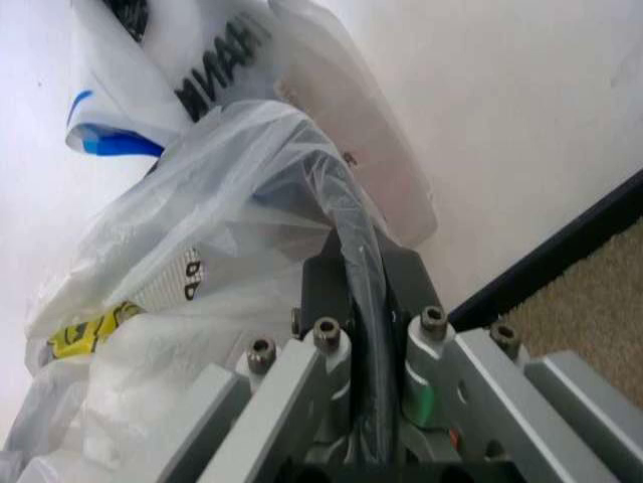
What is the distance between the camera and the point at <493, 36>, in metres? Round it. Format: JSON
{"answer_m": 0.31}

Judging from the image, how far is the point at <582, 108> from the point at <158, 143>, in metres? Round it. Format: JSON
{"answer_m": 0.42}

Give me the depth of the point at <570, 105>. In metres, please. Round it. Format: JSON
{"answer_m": 0.34}

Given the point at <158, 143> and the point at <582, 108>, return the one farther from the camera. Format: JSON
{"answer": "point at <582, 108>"}

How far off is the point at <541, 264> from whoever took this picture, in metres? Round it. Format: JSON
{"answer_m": 0.42}

